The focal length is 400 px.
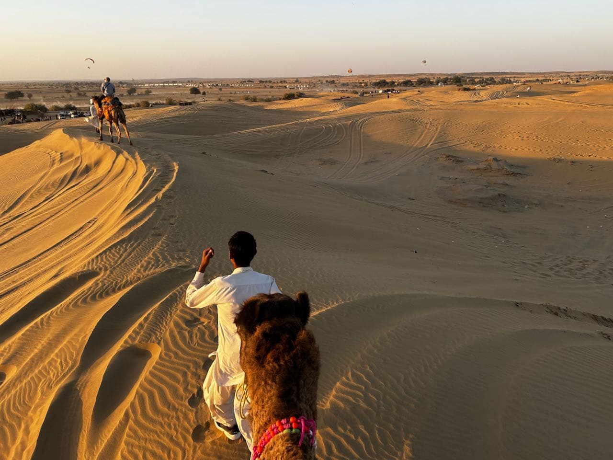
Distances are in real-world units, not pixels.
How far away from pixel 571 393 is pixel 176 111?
99.7ft

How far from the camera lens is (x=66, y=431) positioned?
11.0ft

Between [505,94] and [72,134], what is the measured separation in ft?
144

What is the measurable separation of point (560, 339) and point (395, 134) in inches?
829

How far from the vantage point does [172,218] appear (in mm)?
7984

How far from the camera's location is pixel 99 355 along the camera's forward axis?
423 cm

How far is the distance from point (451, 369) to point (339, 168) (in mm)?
16609

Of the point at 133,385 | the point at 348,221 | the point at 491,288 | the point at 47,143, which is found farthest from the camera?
the point at 47,143

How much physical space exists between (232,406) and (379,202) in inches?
466

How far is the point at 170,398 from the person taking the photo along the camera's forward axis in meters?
3.51

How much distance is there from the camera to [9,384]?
3977 mm

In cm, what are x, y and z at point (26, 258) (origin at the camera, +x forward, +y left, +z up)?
(731, 510, -53)

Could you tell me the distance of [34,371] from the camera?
4.09 metres

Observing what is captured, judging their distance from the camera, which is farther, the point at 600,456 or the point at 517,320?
the point at 517,320

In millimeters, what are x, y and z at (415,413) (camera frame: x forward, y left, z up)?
(3377, -918, -1547)

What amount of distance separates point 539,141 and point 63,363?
24.4 meters

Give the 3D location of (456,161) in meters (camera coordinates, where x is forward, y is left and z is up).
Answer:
(19.94, -7.44, 3.39)

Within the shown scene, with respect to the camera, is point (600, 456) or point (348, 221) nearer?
point (600, 456)

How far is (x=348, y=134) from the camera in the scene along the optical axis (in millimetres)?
24891

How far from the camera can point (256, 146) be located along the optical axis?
73.8 feet

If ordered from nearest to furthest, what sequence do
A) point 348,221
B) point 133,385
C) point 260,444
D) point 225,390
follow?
point 260,444 < point 225,390 < point 133,385 < point 348,221

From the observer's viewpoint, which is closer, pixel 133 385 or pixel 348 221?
pixel 133 385

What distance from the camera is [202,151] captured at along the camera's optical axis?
18.6m
